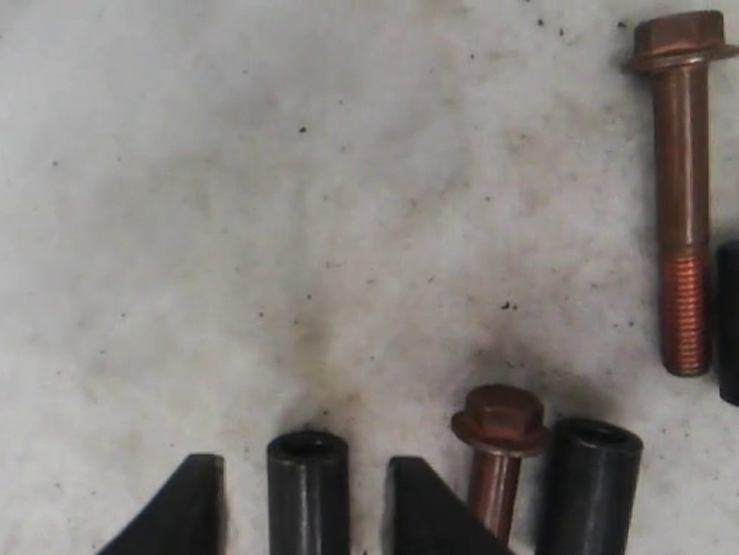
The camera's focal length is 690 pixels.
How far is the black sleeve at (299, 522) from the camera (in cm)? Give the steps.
Physical span ≈ 1.7 cm
Endpoints: (268, 523), (349, 521)
Apparent span = √((349 - 268)² + (523 - 521)²) = 81 px
Depth = focal length × physical span / apparent span = 690 × 1.7 / 81 = 14.5 cm
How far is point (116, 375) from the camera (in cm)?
15.1
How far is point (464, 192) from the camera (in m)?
0.147
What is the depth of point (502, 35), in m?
0.141
